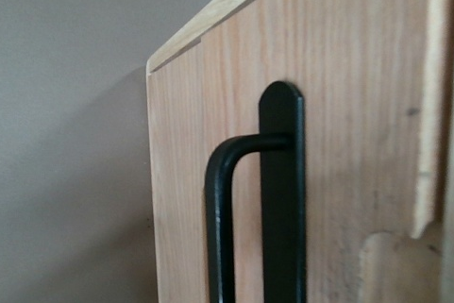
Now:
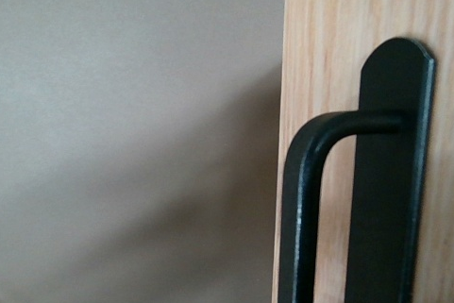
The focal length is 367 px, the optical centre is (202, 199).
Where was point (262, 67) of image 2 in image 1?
[86, 96]
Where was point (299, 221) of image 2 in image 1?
moved
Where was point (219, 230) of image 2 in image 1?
[57, 262]
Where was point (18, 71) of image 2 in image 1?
out of view
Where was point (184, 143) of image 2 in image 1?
[7, 174]
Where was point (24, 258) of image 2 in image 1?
out of view
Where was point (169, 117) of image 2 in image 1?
out of view
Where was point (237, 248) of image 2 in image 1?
[80, 278]
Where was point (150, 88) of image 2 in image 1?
out of view
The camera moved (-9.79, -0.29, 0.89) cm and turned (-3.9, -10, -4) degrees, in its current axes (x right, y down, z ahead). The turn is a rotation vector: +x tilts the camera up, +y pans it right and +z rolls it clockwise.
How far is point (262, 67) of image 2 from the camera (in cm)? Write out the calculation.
Same point in image 1: (86, 96)
Lens distortion: small
With the camera's turn undone = (86, 96) rotated by (3.9, 10, 4) degrees = (160, 67)
Parallax in x = 160 - 262 = -102 px
Pixels from centre = 160 - 202 = -42 px
Depth = (focal length * move right - pixels from centre * move ahead) / parallax = (367 * (-9.79) - (-42) * 0.89) / (-102) = (-3592.93 - (-37.38)) / (-102) = -3555.55 / (-102) = 34.9 cm
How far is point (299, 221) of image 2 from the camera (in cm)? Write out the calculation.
Same point in image 1: it moved, so can't triangulate
Depth by eye: about 10.1 cm
